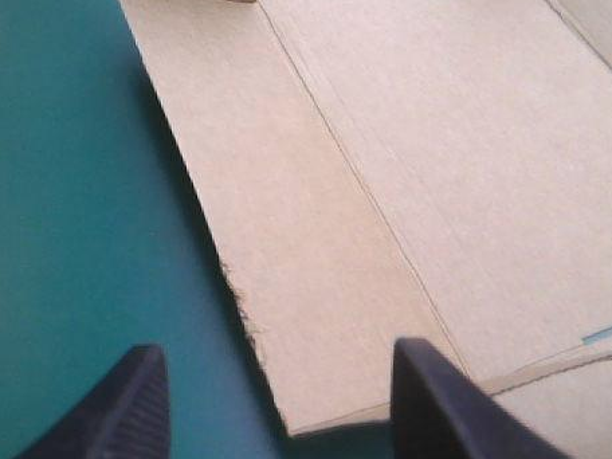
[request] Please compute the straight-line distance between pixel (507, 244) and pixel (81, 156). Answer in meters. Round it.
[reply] 0.23 m
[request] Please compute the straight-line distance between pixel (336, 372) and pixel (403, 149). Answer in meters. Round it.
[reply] 0.14 m
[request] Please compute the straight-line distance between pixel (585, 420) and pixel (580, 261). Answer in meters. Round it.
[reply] 0.08 m
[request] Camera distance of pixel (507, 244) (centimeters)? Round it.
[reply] 33 cm
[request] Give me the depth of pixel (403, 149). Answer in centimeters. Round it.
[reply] 36 cm
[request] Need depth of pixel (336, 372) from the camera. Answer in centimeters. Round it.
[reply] 27 cm
